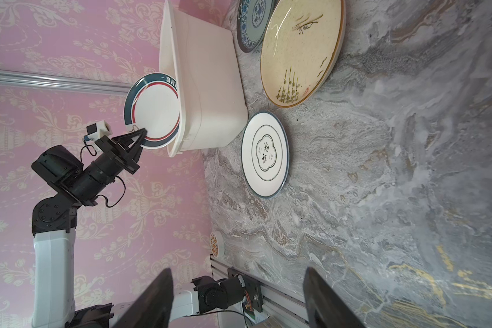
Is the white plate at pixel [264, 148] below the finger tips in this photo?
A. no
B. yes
A.
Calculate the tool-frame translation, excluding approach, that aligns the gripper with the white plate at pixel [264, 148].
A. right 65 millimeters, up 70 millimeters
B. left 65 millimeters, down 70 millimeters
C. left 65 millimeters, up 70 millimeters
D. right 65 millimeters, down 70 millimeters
D.
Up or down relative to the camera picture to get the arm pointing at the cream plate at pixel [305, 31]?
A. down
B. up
B.
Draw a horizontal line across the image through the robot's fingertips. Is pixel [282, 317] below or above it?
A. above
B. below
B.
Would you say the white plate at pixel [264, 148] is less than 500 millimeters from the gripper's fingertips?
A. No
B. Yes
B.
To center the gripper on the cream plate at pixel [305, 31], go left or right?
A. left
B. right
B.
